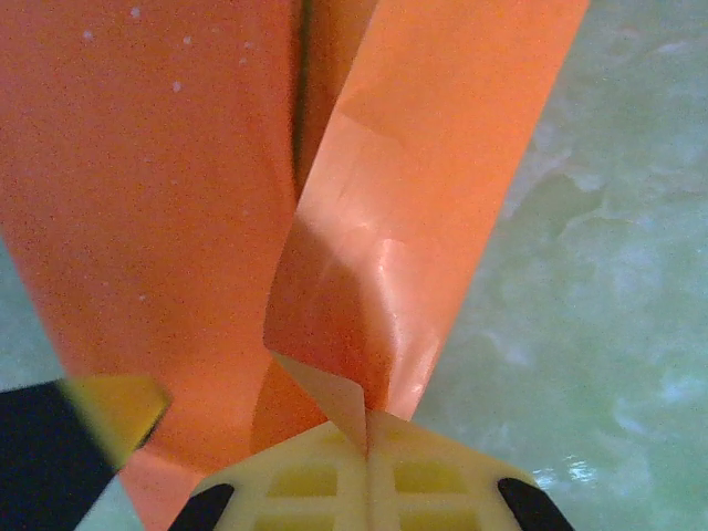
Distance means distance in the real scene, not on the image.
The point at (404, 343) lies at a distance from the point at (173, 322) of about 14 cm.
The point at (195, 264) lies at a distance from the point at (366, 455) of about 18 cm.
The point at (467, 315) lies at a distance from the point at (179, 207) of about 16 cm.
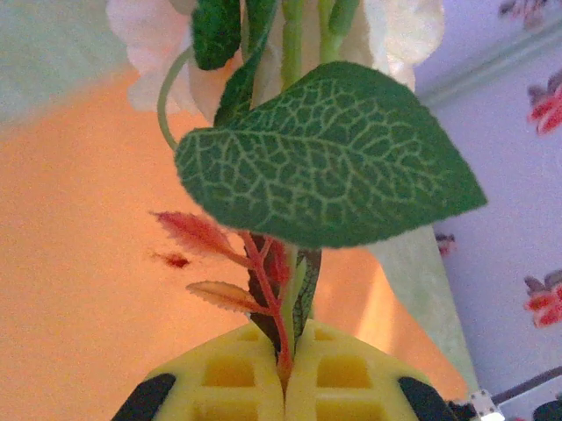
The point at (505, 121) lies at a distance from the point at (129, 239) of about 54 cm.
The point at (291, 299) lies at a distance from the point at (3, 270) of about 20 cm.
The point at (75, 284) lies at a distance from the point at (197, 340) of about 9 cm.
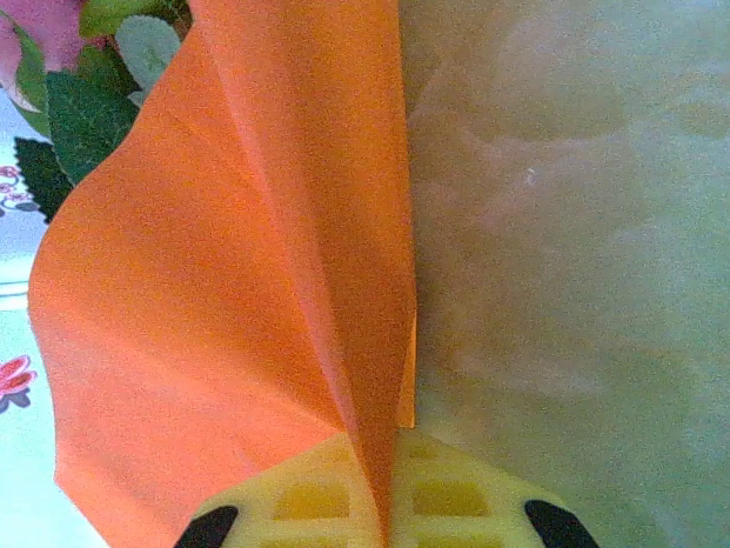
The point at (84, 418) lies at a distance from the point at (450, 448) of about 16 cm.
The point at (227, 302) lies at a distance from the point at (19, 398) of about 71 cm.
The point at (689, 193) lies at a distance from the point at (432, 52) of about 6 cm.
